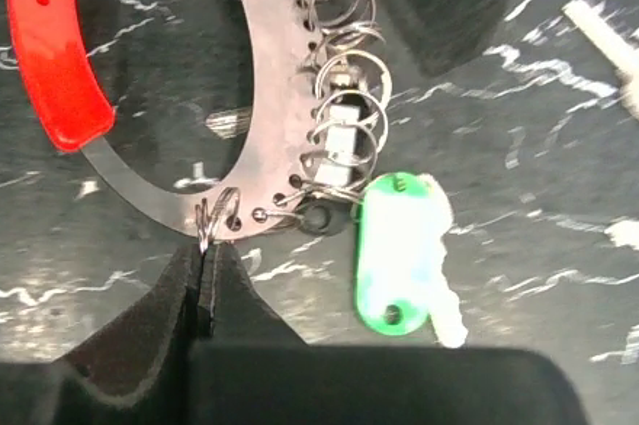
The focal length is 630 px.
Does the green-tagged key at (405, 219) appear to the left or to the right of the red grip in the frame?

Right

relative to the green-tagged key, is the red grip down or up in the photo

Up

